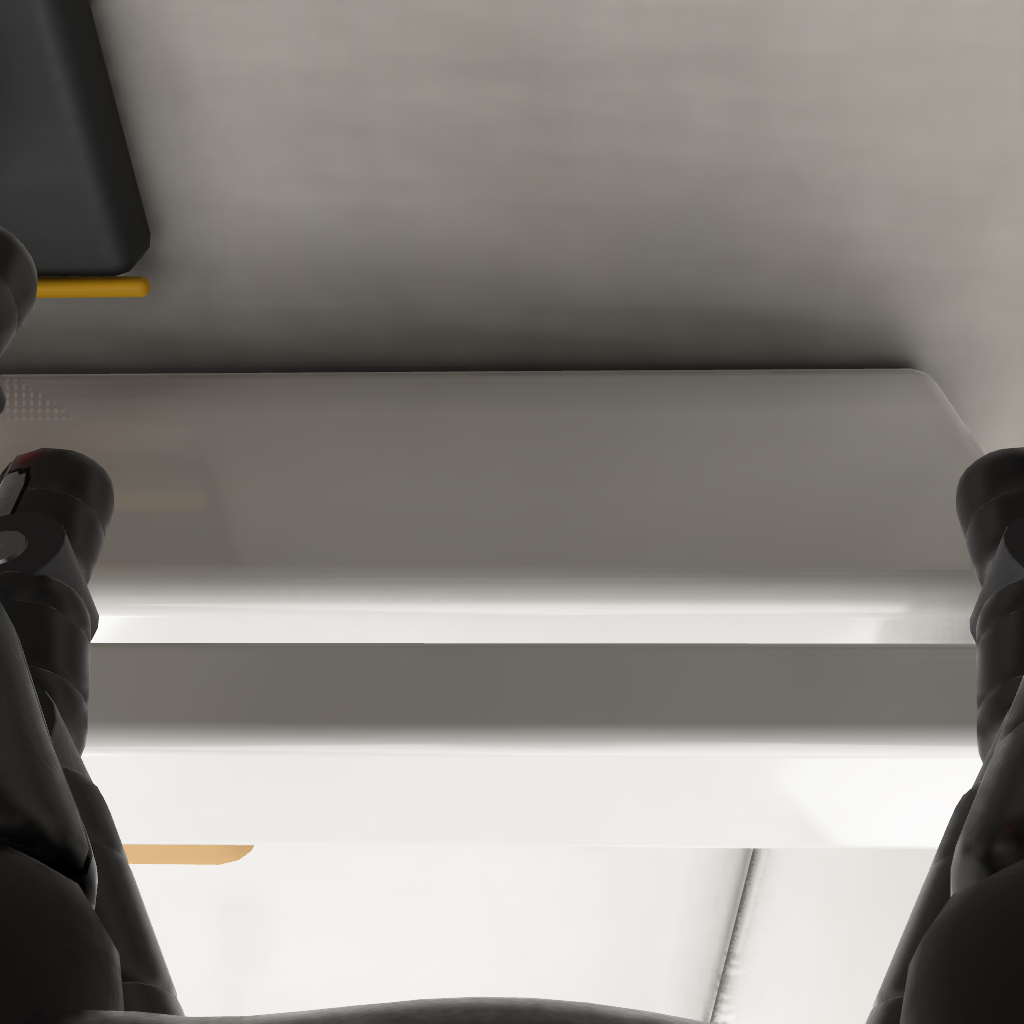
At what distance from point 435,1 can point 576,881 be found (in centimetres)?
49.8

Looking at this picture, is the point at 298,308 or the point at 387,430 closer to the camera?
the point at 387,430

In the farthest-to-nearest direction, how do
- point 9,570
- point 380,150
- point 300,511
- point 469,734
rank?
1. point 380,150
2. point 300,511
3. point 469,734
4. point 9,570

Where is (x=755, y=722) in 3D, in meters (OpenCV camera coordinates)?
(0.049, 0.042, 0.187)

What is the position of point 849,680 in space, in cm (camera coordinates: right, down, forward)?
(7.1, 3.5, 19.5)

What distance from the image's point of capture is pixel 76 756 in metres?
0.10

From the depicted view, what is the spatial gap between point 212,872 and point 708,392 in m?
0.45

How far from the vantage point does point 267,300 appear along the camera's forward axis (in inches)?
14.71

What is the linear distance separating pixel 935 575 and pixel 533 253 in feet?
0.61

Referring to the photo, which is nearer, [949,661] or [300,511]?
[949,661]

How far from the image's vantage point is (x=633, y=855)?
573 millimetres

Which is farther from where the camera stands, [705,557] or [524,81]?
[524,81]

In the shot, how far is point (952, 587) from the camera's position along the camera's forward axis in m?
0.28

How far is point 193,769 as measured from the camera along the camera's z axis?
0.627 ft

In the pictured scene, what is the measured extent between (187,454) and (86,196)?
93 mm

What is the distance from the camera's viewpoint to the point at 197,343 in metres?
0.39

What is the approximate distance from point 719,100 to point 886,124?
60mm

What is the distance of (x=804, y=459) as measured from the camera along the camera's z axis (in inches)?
12.92

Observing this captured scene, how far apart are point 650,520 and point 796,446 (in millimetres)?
71

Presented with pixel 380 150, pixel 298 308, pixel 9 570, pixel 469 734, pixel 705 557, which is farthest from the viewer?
pixel 298 308

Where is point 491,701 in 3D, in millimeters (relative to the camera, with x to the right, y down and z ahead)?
(-4, 39, 192)

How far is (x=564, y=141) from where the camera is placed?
0.33 metres

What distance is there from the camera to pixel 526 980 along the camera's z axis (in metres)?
0.67
